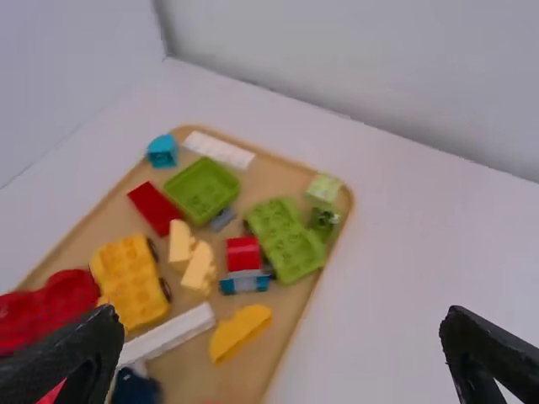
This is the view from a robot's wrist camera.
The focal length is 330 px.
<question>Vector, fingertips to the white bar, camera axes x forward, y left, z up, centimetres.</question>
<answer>(17.8, 9.1, -7.2)</answer>
